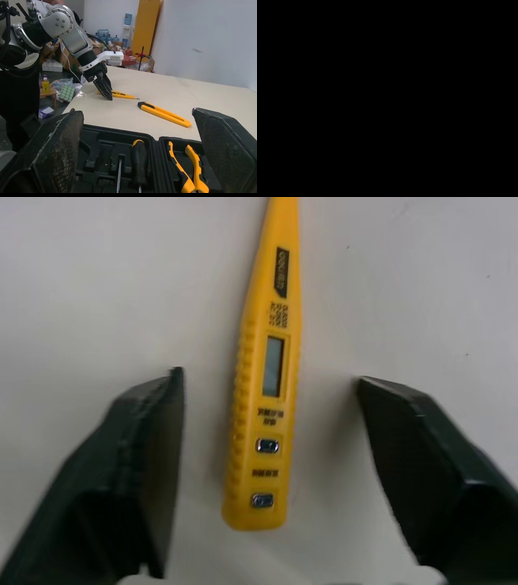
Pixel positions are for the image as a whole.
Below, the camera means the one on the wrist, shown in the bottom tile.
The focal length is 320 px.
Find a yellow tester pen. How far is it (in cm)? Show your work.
Pixel: (267, 392)
Edge pixels: (237, 361), (299, 366)
Size in pixels = sqrt((299 - 237)^2 + (366 - 361)^2) = 62 px
Physical size ≈ 1.8 cm
Depth = focal length * physical size / size in pixels = 320 * 1.8 / 62 = 9.3 cm
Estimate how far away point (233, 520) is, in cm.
8.8
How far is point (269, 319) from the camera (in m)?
0.091
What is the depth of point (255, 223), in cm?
10.1
